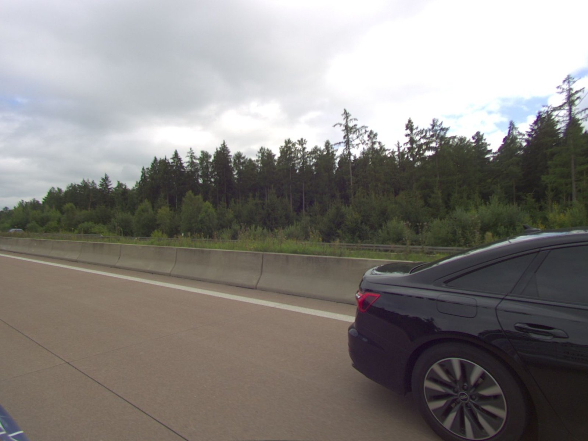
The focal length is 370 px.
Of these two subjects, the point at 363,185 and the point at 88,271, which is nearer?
the point at 88,271

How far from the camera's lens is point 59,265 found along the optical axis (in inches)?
545

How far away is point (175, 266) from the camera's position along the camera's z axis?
34.4 ft

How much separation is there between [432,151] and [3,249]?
78144 millimetres

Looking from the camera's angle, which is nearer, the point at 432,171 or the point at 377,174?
the point at 377,174

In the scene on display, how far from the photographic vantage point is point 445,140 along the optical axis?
76.4 m

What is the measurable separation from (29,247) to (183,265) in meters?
14.5

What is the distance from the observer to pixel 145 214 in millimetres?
75828

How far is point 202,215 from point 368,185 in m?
33.1

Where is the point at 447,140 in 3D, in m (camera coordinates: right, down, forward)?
(31.08, -15.69, 75.77)

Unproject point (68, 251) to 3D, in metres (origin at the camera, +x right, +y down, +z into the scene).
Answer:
(-9.99, 1.33, 15.81)

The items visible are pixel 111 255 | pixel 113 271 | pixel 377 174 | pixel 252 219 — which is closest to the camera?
pixel 113 271

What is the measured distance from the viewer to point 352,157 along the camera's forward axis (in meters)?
75.7

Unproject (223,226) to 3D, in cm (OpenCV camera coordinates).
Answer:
(-1249, 109, 6419)

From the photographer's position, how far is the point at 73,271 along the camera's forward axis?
12.0 m

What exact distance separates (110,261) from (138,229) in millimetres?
68907

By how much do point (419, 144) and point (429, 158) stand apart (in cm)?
374

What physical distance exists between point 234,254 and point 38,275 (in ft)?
22.5

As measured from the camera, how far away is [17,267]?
1320cm

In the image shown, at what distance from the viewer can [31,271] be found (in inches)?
479

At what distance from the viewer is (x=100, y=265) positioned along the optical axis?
1327 centimetres

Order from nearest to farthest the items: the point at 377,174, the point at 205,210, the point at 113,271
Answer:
the point at 113,271, the point at 205,210, the point at 377,174

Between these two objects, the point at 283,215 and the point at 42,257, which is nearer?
the point at 42,257
